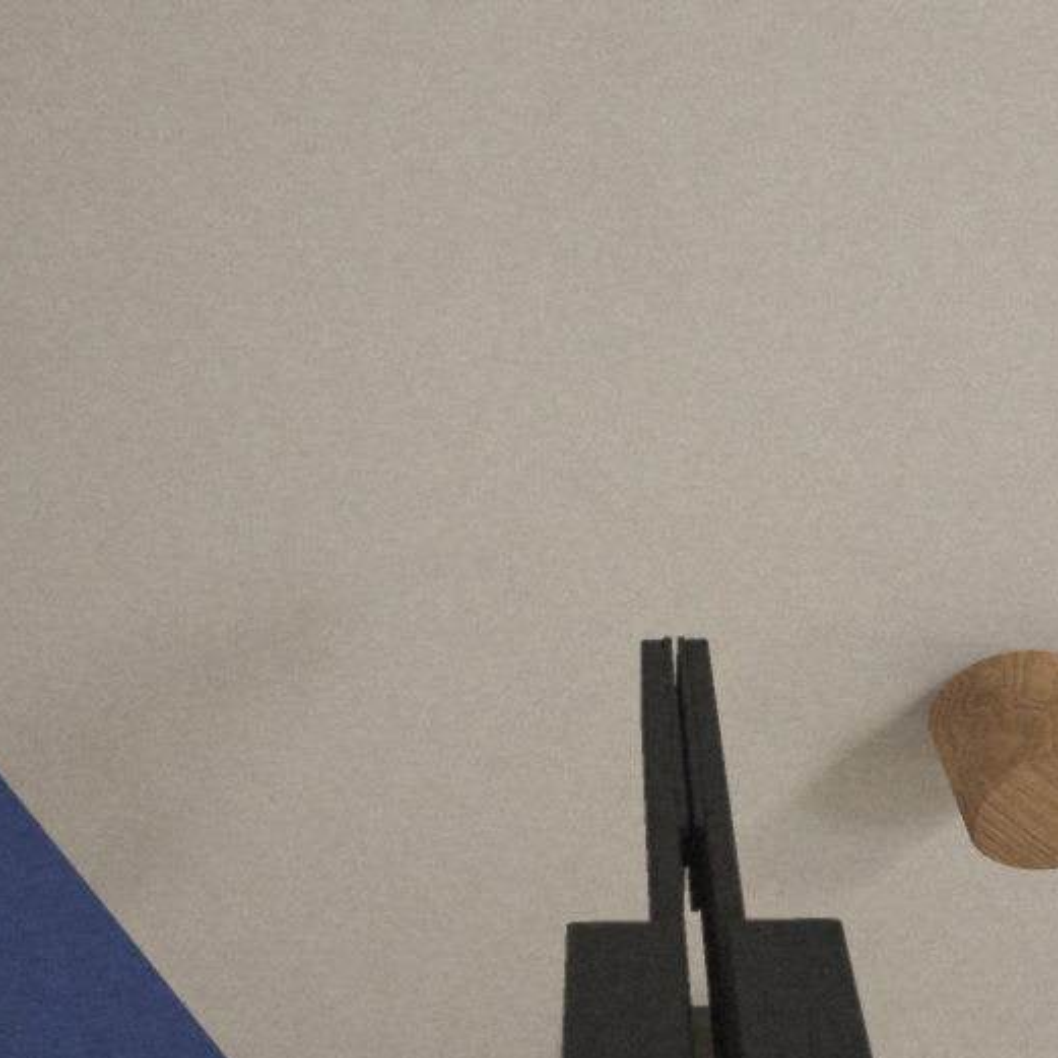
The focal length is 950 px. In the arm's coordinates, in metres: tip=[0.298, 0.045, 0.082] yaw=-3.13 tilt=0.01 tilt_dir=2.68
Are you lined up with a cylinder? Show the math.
Cylinder: at (1038, 762)
Where the gripper would land: (650, 439)
Error right in the image ≈ 0.104 m
Error up in the image ≈ -0.078 m
Image right, in the arm's axes = (cos(yaw), sin(yaw)) = (cos(-3.13), sin(-3.13)) = (-1.000, -0.012)
Image up, in the arm's axes = (-sin(yaw), cos(yaw)) = (0.012, -1.000)
Move = error right × image right + error up × image up = 0.104 × (-1.000, -0.012) + (-0.078) × (0.012, -1.000) = (-0.105, 0.077) m
Target = tip + move = (0.298, 0.045) + (-0.105, 0.077) = (0.193, 0.122) m
Distance to move = √((-0.105)² + 0.077²) = 0.130 m
Lined up (within 0.02 m)? 0.130 ≥ 0.02, so no
